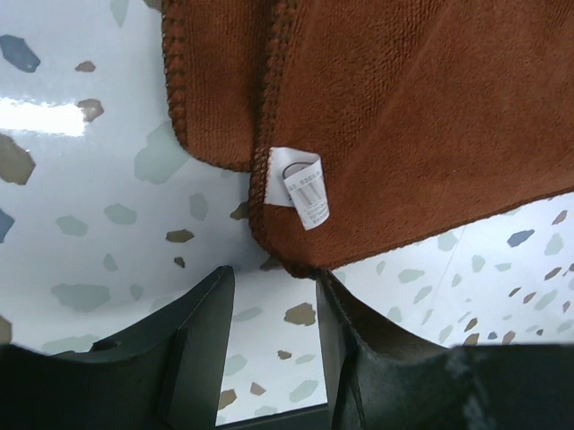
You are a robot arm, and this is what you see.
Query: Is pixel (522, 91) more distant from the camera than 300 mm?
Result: No.
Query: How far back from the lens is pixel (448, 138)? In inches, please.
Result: Roughly 5.8 in.
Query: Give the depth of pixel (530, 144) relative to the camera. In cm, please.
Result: Roughly 16.5 cm.
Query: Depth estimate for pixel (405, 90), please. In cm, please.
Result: Roughly 12.9 cm.
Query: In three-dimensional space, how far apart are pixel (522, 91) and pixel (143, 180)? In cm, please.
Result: Roughly 15.8 cm.
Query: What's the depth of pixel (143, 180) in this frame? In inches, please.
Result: Roughly 4.8 in.
